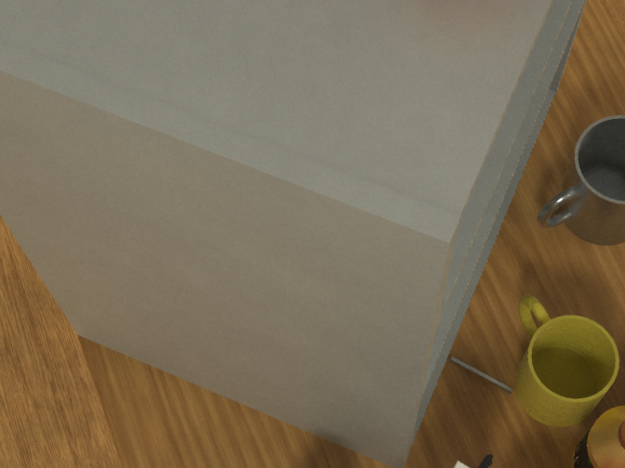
Which would the camera see as farther away: the mug at (x=564, y=366) or the bottle at (x=623, y=441)?
mug

Which would the camera see as farther away: pixel (x=137, y=74) or pixel (x=342, y=435)?
pixel (x=342, y=435)

Which would the camera see as farther away: pixel (x=513, y=190) or pixel (x=263, y=141)?
pixel (x=513, y=190)

